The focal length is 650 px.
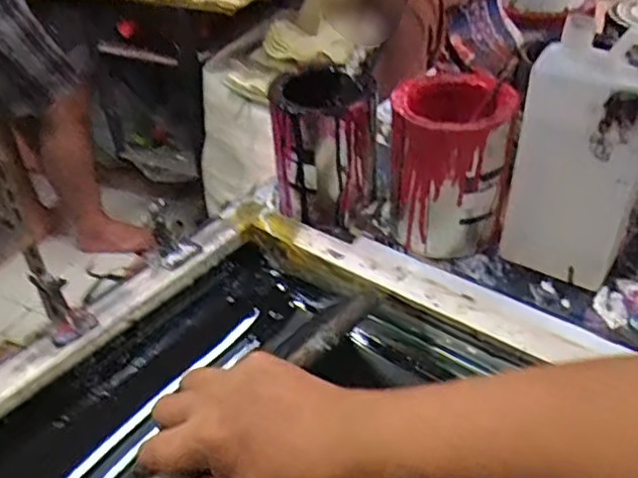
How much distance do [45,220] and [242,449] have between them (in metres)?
1.91

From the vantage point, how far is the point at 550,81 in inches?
19.71

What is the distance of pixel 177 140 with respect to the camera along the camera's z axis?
1.95 meters

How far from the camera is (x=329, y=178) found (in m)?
0.66

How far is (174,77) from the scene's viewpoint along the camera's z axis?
1.80m

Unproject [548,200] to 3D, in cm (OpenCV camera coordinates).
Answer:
(23.1, -3.9, 65.0)

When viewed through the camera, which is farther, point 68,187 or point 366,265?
point 68,187

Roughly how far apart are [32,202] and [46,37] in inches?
23.51

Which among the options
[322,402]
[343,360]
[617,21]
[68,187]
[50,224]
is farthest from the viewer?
[50,224]

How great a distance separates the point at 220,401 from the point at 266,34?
4.208 ft

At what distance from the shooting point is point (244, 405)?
15.32 inches

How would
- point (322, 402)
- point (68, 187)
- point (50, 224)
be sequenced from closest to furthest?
point (322, 402) → point (68, 187) → point (50, 224)

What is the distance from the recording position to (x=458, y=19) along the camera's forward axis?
2.179 ft

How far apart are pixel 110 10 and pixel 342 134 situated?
1.31m

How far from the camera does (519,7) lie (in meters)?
0.73

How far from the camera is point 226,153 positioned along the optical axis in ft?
5.40

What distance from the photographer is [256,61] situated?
159.9cm

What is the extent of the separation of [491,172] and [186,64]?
1.36 m

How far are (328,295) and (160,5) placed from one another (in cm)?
127.6

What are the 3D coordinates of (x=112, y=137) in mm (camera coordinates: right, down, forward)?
(-634, -311, 1986)

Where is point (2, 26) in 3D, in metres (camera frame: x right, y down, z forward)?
(-0.756, -0.507, 1.545)

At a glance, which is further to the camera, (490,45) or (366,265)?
(490,45)
